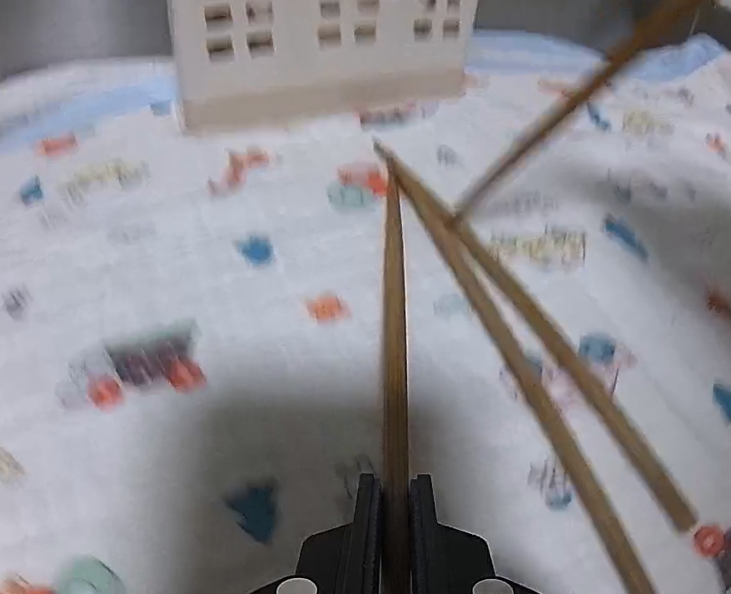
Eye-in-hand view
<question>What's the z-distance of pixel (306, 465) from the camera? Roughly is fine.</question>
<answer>Close to 0.14 m.</answer>
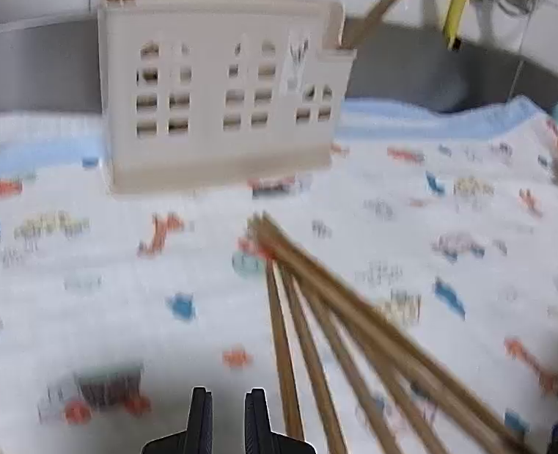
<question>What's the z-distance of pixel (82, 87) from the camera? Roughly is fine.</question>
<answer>Close to 0.37 m.</answer>
